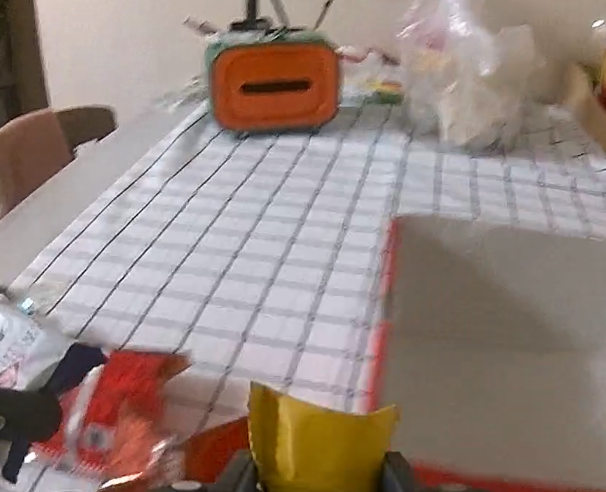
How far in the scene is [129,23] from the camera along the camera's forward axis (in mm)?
1200

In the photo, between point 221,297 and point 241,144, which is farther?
point 241,144

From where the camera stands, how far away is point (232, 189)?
66.5 centimetres

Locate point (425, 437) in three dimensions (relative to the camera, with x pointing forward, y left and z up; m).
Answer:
(0.346, -0.083, -0.128)

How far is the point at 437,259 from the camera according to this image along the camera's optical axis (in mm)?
398

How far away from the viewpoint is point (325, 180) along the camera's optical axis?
68.6cm

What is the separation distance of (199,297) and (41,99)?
9.192 ft

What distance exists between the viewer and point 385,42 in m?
1.12

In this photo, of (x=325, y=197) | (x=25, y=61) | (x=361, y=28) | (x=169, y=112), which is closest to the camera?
(x=325, y=197)

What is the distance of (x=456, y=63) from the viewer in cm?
70.6

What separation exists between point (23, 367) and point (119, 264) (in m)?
0.36

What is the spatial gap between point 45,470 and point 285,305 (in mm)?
244

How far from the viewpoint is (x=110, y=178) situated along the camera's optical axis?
711 mm

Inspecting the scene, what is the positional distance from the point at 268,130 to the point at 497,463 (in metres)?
0.60

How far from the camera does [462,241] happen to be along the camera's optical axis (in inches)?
15.30

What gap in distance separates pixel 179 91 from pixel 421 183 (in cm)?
57.0

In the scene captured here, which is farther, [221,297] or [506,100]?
[506,100]

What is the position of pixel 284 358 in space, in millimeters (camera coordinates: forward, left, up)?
(418, 15, -87)

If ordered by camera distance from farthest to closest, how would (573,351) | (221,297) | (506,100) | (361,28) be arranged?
1. (361,28)
2. (506,100)
3. (221,297)
4. (573,351)

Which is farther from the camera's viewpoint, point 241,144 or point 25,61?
point 25,61

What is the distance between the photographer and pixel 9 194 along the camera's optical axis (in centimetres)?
83.1

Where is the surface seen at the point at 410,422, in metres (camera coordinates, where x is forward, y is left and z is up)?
(0.359, -0.075, -0.122)

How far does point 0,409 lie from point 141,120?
853 mm
